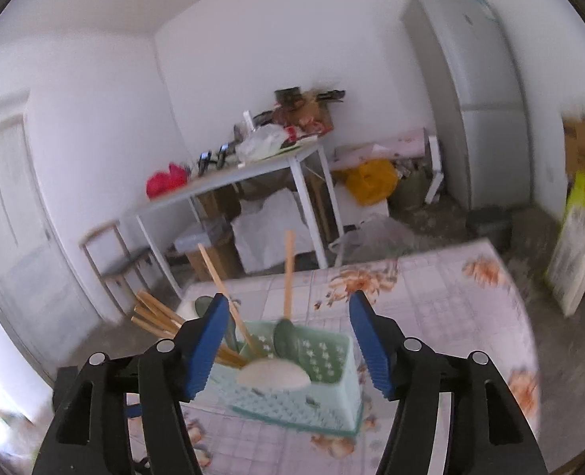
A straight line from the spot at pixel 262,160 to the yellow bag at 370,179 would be 0.86m long.
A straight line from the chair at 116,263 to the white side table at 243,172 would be 1.34m long.
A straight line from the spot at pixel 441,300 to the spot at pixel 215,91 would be 2.49m long.
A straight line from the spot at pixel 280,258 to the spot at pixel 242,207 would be 0.45m long.
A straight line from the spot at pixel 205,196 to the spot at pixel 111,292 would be 1.11m long.
